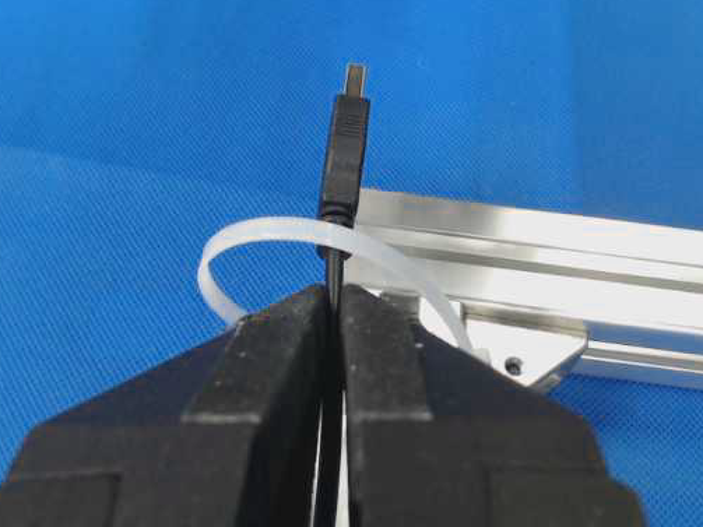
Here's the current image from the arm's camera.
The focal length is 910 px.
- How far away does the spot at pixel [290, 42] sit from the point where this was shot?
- about 26.9cm
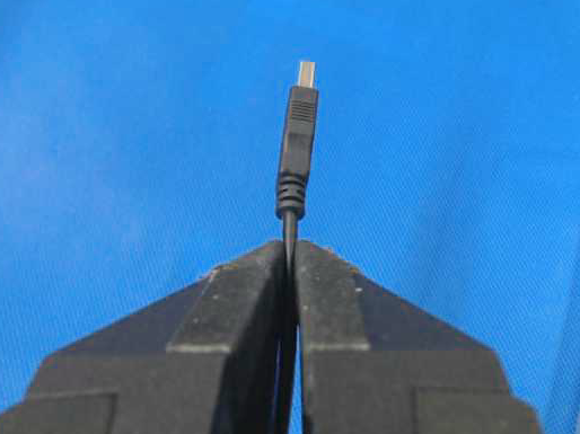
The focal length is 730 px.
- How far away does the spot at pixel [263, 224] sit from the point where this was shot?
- about 25.2cm
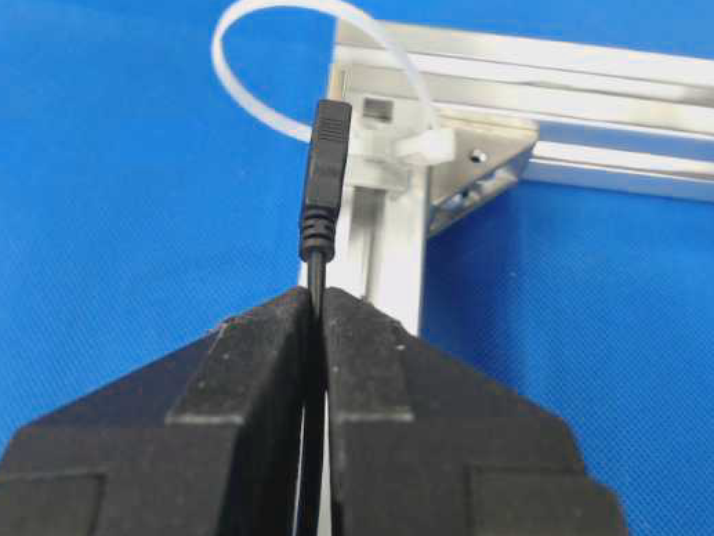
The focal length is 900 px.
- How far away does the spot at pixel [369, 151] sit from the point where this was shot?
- about 21.6cm
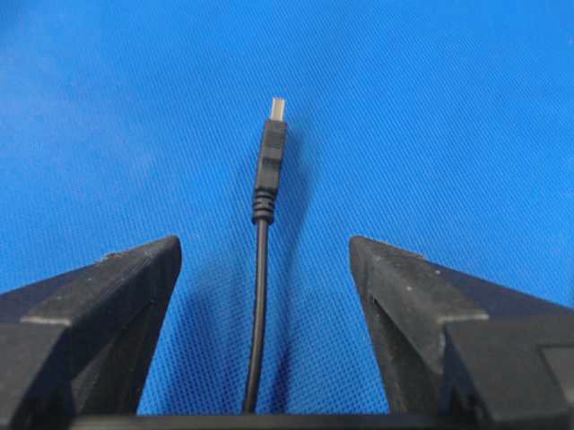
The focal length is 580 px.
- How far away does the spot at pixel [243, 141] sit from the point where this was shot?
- about 20.5cm
